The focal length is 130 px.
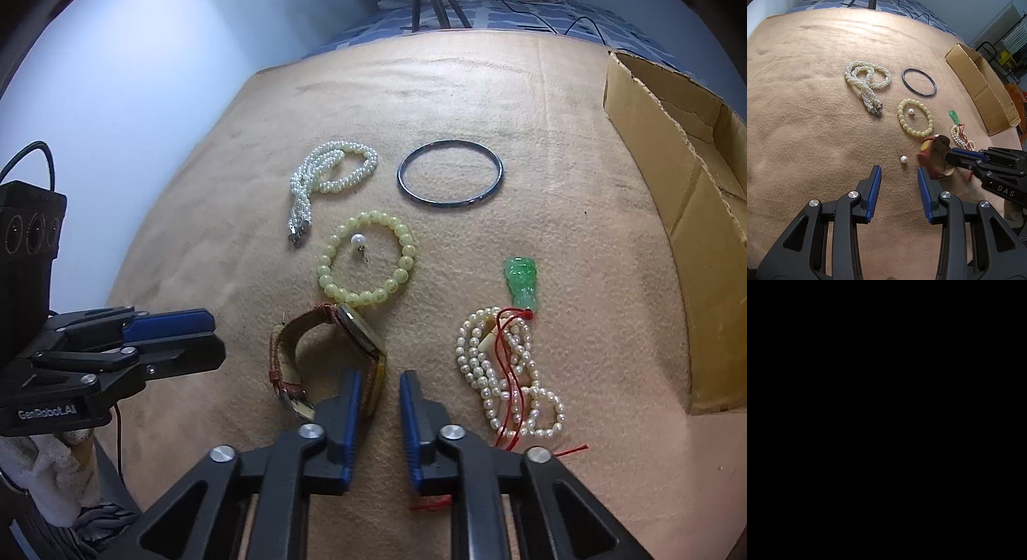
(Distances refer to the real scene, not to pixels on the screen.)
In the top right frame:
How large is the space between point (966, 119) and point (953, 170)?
12.2cm

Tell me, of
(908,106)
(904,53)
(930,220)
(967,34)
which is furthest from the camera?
(967,34)

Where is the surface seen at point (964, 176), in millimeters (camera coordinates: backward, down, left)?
(-184, 61, -124)

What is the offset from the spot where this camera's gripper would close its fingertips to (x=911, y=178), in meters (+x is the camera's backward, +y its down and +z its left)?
(-0.028, 0.017, -0.019)

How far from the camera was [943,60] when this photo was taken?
294mm

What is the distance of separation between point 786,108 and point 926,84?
0.235 meters

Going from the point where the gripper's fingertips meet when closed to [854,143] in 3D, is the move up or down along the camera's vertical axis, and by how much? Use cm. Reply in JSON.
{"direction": "up", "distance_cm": 2.7}

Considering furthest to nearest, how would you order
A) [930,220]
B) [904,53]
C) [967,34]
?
1. [967,34]
2. [904,53]
3. [930,220]

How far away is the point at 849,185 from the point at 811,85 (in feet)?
0.478

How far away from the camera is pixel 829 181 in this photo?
0.427 ft

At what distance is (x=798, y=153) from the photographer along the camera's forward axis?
0.419 feet

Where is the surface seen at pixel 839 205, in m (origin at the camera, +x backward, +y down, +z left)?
(-0.066, 0.038, 0.028)

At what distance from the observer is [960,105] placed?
0.785ft

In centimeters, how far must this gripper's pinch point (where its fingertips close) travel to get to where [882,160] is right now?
3.1

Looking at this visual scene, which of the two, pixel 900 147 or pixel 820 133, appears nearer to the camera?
pixel 820 133

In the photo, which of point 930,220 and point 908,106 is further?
point 908,106

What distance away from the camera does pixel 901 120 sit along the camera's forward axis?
0.580 ft

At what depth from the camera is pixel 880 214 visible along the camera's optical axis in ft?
0.440

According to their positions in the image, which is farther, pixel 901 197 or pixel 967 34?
pixel 967 34

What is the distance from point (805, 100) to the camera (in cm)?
14.9

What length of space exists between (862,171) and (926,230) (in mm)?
113

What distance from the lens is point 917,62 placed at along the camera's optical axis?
0.244 m

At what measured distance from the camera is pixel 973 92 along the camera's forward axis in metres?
0.253

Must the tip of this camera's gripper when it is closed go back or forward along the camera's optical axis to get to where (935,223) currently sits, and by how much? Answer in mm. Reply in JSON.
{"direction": "back", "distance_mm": 68}

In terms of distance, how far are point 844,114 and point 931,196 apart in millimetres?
136

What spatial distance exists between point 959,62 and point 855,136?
0.307 meters

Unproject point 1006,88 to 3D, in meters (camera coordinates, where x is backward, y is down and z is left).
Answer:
(-1.080, -0.657, -1.527)
